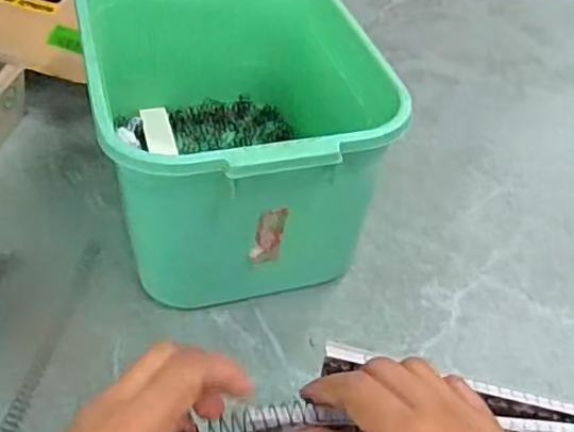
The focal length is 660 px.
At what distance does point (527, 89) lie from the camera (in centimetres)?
91.0

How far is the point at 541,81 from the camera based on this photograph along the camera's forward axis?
3.043ft

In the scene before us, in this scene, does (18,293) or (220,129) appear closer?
(18,293)

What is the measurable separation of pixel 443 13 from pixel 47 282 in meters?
0.745

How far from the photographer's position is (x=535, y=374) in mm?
565

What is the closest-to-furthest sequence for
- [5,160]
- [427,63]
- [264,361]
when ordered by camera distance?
[264,361] < [5,160] < [427,63]

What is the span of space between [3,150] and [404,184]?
1.457 ft

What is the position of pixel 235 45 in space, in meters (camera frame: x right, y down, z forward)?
(-0.060, -0.199, 0.765)

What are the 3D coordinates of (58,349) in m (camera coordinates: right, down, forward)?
(-0.187, 0.109, 0.541)

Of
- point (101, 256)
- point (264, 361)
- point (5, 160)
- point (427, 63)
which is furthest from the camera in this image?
point (427, 63)

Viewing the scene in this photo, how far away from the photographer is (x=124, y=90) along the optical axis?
0.747 meters

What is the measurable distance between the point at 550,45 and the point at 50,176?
74.2cm

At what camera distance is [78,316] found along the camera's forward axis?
56.4 cm

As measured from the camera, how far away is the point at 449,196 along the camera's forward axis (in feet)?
2.380

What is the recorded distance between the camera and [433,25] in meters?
1.007

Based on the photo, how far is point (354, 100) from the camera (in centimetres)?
60.1

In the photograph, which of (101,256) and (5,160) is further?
(5,160)

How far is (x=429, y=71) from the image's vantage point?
92.3cm

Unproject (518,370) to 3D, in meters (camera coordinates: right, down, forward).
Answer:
(0.196, 0.131, 0.565)

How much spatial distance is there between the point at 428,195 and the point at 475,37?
38.9 cm

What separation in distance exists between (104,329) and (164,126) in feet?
0.905

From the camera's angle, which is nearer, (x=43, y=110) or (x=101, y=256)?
(x=101, y=256)

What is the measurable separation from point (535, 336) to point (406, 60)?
1.568ft
